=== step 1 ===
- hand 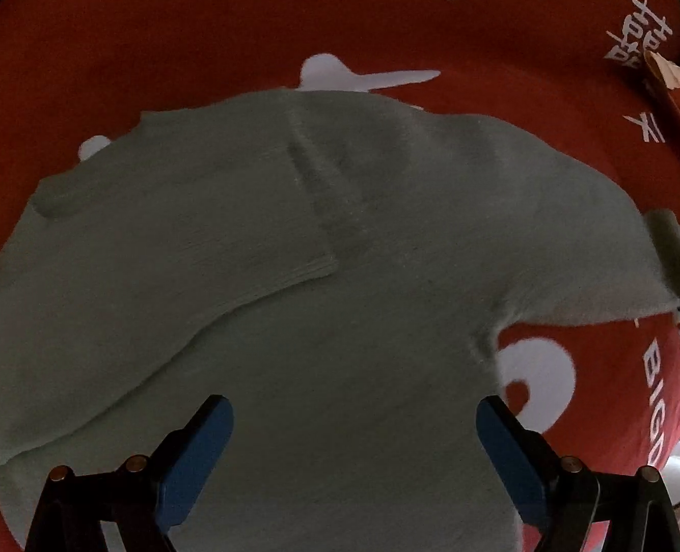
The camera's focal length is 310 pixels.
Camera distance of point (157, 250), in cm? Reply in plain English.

The estimated depth of point (157, 250) from the camera is 15.4 cm.

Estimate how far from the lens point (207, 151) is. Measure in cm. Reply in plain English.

In camera coordinates, point (207, 151) has a depth of 17.4 cm.

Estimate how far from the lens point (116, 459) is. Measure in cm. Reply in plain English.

As far as I can tell, point (116, 459) is 11.9 cm from the camera.

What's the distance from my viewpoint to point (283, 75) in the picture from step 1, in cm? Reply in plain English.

Along the camera's viewing axis, point (283, 75) in the picture from step 1 is 20.3 cm out.

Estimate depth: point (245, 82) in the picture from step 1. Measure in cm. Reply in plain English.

Point (245, 82) in the picture from step 1 lies at roughly 19.9 cm from the camera.

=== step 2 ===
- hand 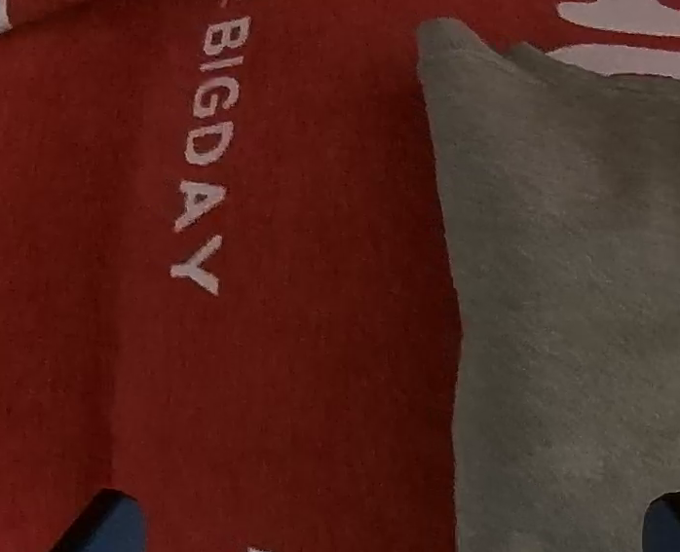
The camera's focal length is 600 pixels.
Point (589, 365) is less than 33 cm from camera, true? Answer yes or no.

Yes.

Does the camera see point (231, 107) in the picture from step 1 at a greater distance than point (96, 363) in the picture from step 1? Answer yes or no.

Yes.

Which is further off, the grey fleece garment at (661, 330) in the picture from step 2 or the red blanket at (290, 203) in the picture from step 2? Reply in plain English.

Between the red blanket at (290, 203) in the picture from step 2 and the grey fleece garment at (661, 330) in the picture from step 2, the one that lies farther from the camera is the red blanket.

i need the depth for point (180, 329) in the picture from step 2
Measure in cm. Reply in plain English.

As far as I can tell, point (180, 329) in the picture from step 2 is 32.8 cm from the camera.

